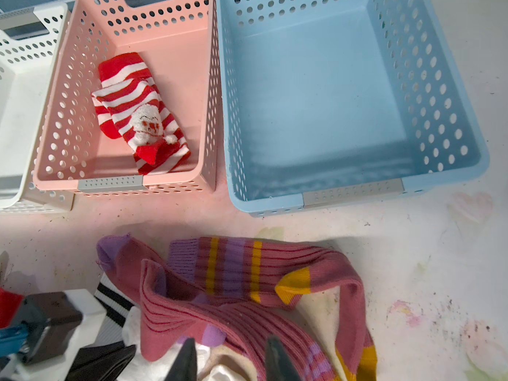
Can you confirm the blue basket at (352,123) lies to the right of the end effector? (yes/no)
yes

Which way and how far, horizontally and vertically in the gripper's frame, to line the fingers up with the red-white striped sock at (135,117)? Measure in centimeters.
11.3 centimeters to the left, then 4.3 centimeters up

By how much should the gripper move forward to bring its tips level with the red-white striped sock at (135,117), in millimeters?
257 millimeters

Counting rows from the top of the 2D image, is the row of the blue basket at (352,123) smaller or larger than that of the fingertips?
smaller

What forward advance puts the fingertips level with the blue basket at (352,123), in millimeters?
264 millimeters

